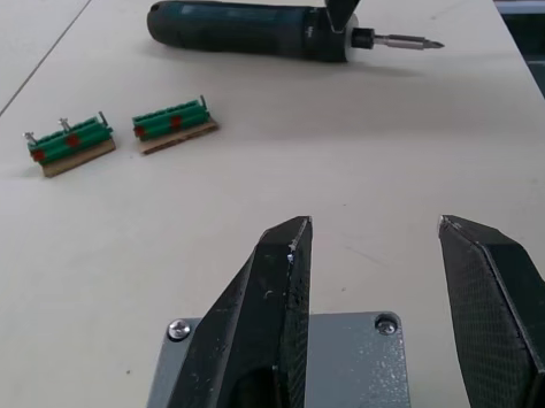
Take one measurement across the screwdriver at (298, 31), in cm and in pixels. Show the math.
Real span ~ 23.5 cm
Edge pixels: (147, 18), (442, 45)
Apparent span = sqrt((442 - 147)**2 + (45 - 18)**2) = 296 px
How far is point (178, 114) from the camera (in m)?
0.292
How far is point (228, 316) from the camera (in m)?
0.065
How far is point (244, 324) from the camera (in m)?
0.062
